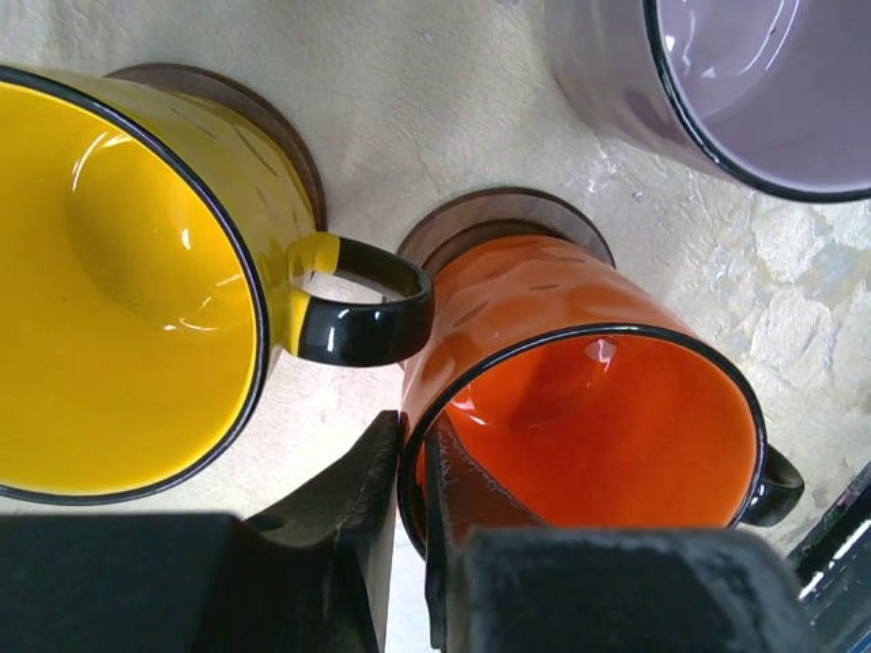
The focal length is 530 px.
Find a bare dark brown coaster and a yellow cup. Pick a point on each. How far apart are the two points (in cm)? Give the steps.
Bare dark brown coaster: at (482, 216), depth ≈ 18.6 cm
Yellow cup: at (165, 245), depth ≈ 17.7 cm
Offset across the image ≈ 10.8 cm
Depth offset = 18.6 - 17.7 = 0.9 cm
Distance = √(offset across the image² + depth offset²) = √(10.8² + 0.9²) = 10.8 cm
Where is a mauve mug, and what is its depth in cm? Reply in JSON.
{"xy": [749, 91], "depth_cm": 16.8}
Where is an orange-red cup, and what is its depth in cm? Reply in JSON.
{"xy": [596, 411], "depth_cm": 19.3}
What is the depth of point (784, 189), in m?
0.103
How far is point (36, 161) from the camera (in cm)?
13.9
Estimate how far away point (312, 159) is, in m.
0.178
